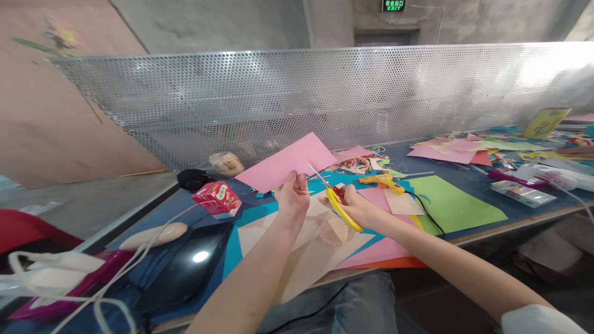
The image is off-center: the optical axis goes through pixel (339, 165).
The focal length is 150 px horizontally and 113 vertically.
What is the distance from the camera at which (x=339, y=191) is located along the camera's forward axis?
31.0 cm

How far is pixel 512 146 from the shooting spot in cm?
65.3

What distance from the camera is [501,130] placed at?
0.85m

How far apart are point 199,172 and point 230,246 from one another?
423mm

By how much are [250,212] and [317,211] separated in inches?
7.18

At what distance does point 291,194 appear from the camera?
0.28 metres

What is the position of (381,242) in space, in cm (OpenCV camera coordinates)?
(7.9, 19.1, 27.4)

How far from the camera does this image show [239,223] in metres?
0.35

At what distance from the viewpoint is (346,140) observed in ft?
2.41

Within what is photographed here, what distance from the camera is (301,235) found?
0.990 ft

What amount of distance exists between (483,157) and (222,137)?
3.392 feet

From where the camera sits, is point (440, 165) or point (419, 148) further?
point (419, 148)

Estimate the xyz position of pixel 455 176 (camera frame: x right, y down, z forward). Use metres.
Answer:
(0.372, 0.048, 0.468)

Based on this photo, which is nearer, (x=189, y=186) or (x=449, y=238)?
(x=449, y=238)

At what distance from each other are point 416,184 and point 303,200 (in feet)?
1.11

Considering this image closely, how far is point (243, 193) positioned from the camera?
0.47 meters

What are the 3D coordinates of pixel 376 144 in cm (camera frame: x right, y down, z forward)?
(20.0, -14.7, 78.3)

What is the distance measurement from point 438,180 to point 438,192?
0.08 meters

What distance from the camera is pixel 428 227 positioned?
304 mm

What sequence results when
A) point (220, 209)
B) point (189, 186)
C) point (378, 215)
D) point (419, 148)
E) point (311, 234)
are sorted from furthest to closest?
point (419, 148)
point (189, 186)
point (220, 209)
point (311, 234)
point (378, 215)

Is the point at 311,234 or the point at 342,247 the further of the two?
the point at 311,234

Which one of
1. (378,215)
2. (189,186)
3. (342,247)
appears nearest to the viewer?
(378,215)

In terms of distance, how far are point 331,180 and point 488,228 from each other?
0.39 metres
